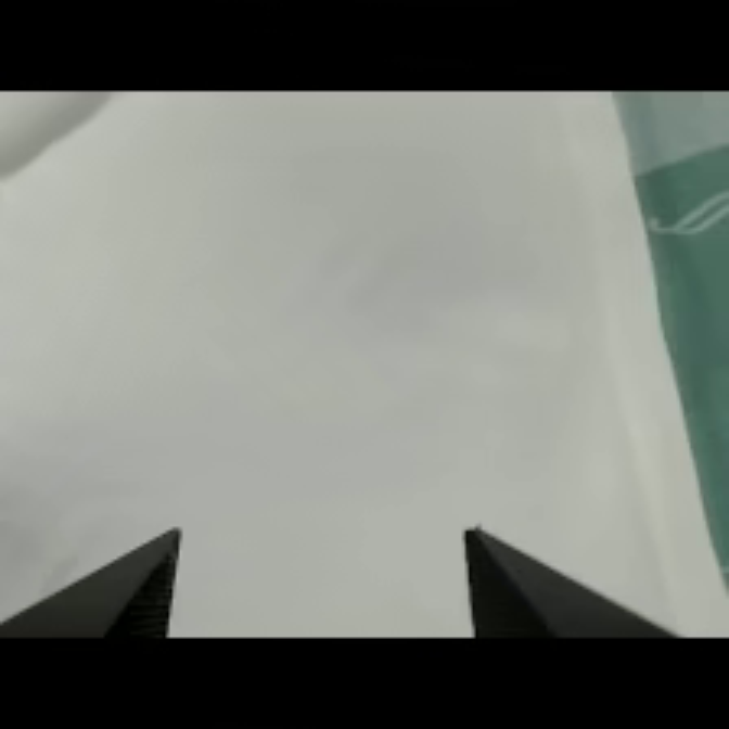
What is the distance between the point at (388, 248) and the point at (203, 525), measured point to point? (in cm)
17.9 cm
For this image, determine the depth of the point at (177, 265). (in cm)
37.0 cm
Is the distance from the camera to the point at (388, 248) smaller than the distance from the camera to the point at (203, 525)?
Yes
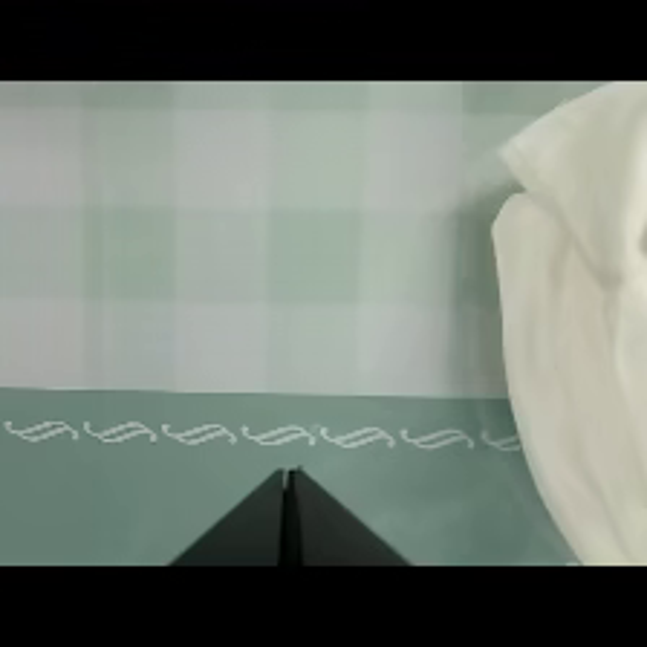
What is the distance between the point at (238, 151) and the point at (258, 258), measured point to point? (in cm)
4.6 cm
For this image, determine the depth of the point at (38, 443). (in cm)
30.6 cm
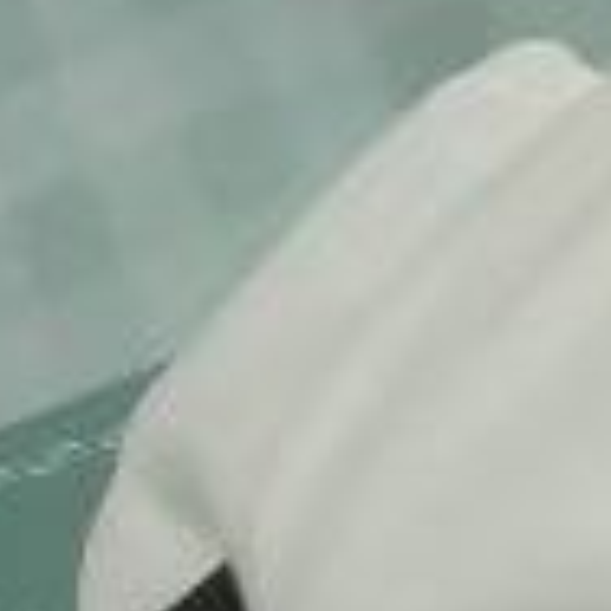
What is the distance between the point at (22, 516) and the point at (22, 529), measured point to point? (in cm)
0.6 cm
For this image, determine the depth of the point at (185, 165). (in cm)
55.0 cm
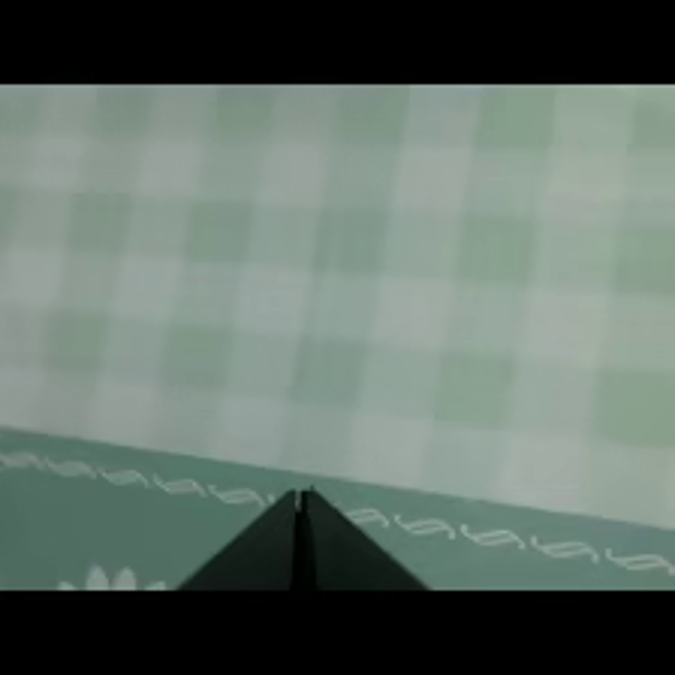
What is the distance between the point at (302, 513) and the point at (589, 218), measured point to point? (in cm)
26.3 cm
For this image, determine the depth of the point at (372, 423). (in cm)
37.6 cm
